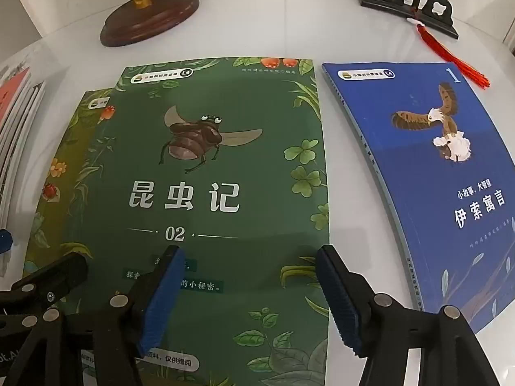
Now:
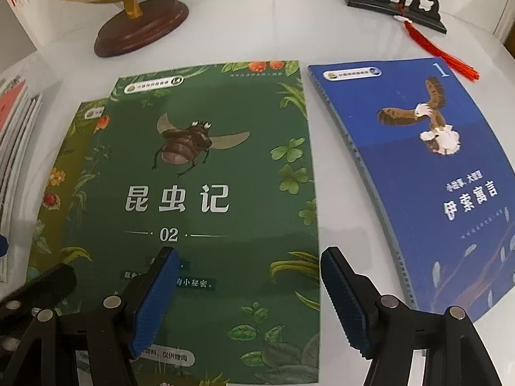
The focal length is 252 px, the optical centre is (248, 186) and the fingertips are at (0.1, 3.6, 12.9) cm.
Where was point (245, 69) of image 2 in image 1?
[258, 65]
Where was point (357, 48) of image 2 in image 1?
[369, 49]
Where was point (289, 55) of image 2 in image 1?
[301, 53]
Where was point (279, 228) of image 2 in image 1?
[290, 231]
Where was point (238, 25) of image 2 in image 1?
[250, 20]
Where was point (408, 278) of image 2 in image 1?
[418, 286]
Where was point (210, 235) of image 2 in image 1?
[219, 236]
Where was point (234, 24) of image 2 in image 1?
[246, 19]
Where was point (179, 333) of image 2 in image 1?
[183, 336]
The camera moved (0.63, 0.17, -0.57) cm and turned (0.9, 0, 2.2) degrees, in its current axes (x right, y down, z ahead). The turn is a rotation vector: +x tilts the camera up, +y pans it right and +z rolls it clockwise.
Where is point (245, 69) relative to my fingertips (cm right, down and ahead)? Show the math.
Match in image 1: (258, 65)
Lens distortion: too large to triangulate
Depth ≈ 18.7 cm
Right of the camera ≈ -0.2 cm
Down from the camera ≈ -9.4 cm
Offset = (right, down, depth) - fingertips = (-0.2, -9.4, 18.7) - (0.1, 3.6, 12.9) = (-0.3, -13.0, 5.8) cm
Between the fingers? no
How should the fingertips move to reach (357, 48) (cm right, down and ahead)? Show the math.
Match in image 1: (369, 49)
Lens distortion: too large to triangulate
Depth ≈ 21.0 cm
Right of the camera ≈ 11.1 cm
Down from the camera ≈ -14.1 cm
Offset = (right, down, depth) - fingertips = (11.1, -14.1, 21.0) - (0.1, 3.6, 12.9) = (11.0, -17.7, 8.1) cm
Between the fingers? no
